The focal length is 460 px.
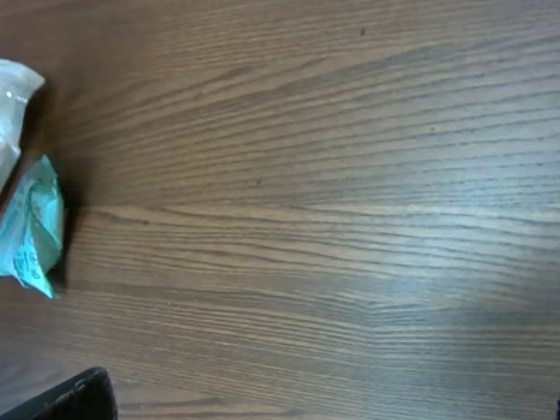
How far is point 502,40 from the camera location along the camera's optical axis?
31.3cm

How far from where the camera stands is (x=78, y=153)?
1.584 feet

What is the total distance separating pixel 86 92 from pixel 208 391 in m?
0.313

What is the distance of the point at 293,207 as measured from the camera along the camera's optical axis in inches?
14.76

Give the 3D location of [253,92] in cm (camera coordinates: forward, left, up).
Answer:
(39.9, 2.1, 10.0)

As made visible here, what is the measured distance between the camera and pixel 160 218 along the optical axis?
433 mm

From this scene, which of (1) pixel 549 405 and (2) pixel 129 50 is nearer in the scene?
(1) pixel 549 405

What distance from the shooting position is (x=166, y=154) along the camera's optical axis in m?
0.435

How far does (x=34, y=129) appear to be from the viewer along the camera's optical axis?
0.512m

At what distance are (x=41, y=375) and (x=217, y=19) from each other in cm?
38.9

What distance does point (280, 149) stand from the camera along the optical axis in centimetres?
38.4

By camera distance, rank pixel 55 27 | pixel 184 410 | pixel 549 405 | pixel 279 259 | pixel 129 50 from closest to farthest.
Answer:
1. pixel 549 405
2. pixel 279 259
3. pixel 184 410
4. pixel 129 50
5. pixel 55 27

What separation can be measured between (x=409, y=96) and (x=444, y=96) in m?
0.026

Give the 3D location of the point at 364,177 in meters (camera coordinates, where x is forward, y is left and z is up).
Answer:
(0.350, -0.066, 0.025)

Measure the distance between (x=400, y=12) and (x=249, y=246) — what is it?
222 millimetres

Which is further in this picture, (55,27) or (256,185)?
(55,27)

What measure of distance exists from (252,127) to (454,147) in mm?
168

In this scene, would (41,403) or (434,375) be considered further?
(434,375)

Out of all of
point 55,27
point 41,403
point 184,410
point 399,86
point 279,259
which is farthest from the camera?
point 55,27

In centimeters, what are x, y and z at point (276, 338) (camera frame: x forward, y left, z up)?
(37.3, 0.2, -10.5)

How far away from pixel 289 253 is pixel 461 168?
14.9 cm

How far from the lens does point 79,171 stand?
480mm

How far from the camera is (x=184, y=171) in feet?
1.392
